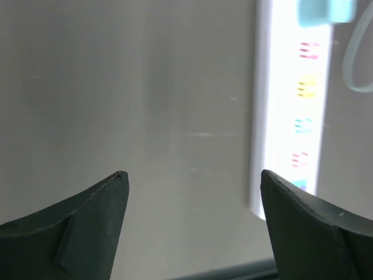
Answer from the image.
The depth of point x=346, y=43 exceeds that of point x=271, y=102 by 52 mm.
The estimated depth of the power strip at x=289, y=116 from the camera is 291 mm.
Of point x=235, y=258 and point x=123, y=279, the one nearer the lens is point x=123, y=279.
